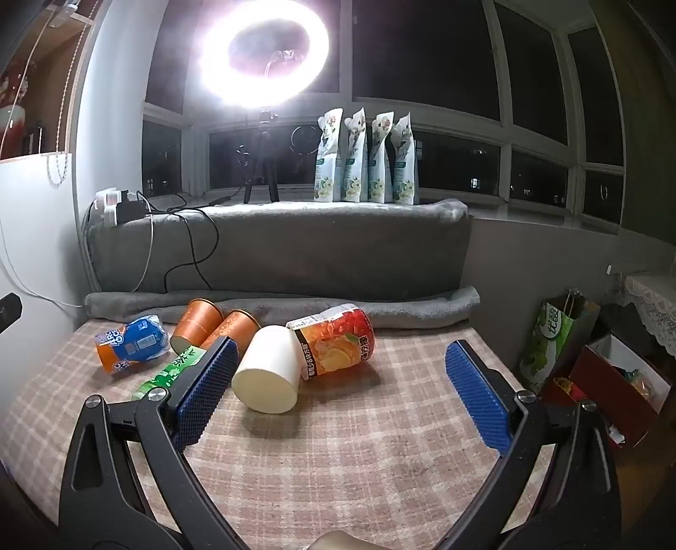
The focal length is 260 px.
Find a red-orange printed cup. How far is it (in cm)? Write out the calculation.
Position in the image: (336, 339)
Opposite edges: (324, 311), (342, 368)
Apparent size = sqrt((342 - 324)^2 + (368 - 311)^2) = 60 px
True size: about 7.7 cm
Depth = focal length * true size / apparent size = 260 * 7.7 / 60 = 33.4 cm
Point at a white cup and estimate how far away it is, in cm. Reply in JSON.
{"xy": [266, 379], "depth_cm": 24.4}
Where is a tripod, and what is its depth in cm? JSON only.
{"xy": [264, 163], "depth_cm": 47.7}
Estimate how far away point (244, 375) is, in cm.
24.3
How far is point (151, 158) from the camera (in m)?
0.78
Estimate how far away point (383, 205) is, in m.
0.46
